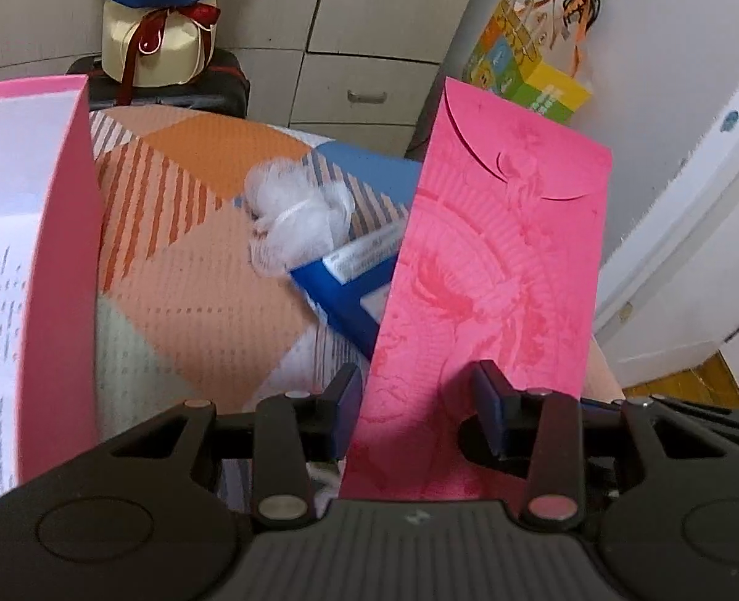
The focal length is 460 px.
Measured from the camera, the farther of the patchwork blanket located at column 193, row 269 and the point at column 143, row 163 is the point at column 143, row 163.
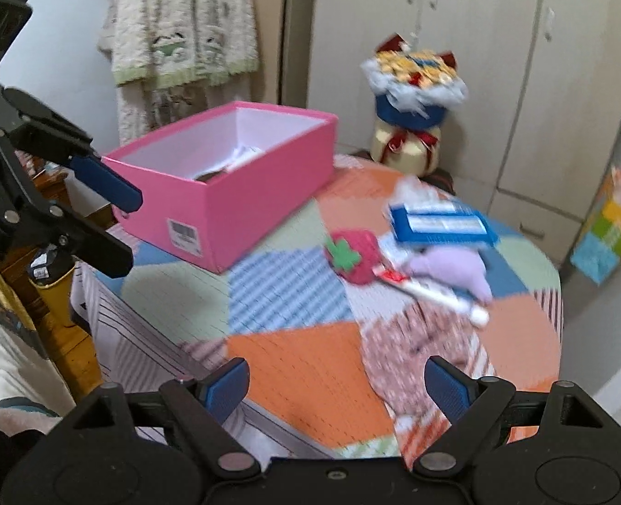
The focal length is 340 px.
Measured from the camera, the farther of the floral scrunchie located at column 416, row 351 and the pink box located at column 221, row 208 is the pink box.
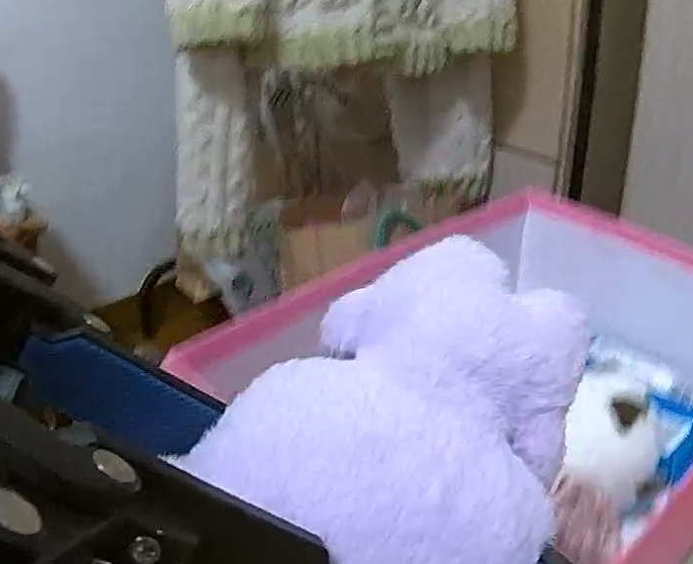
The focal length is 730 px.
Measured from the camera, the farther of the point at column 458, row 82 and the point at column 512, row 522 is the point at column 458, row 82.
